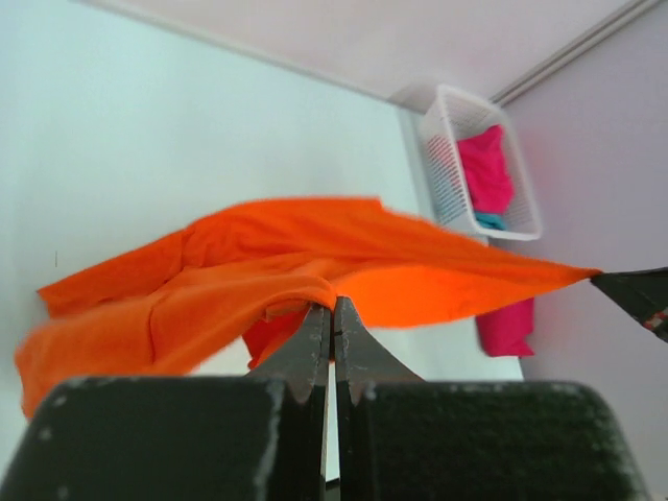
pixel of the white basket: <444, 172>
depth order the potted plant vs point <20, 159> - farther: not in view
